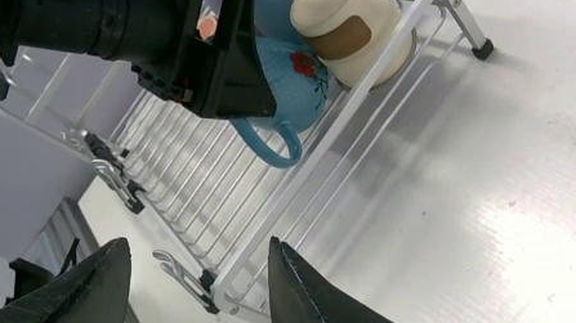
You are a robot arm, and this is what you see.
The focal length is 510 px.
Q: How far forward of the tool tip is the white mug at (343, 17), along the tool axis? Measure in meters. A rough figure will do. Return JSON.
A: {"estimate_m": 0.26}
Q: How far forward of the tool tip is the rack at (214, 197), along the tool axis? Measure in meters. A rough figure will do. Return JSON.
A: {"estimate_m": 0.29}
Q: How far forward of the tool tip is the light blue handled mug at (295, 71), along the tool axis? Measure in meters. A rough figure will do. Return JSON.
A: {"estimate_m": 0.27}
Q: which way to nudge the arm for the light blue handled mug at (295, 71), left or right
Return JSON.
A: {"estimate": "right"}
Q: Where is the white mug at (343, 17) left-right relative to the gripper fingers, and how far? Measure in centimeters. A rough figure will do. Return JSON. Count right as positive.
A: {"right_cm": 10}
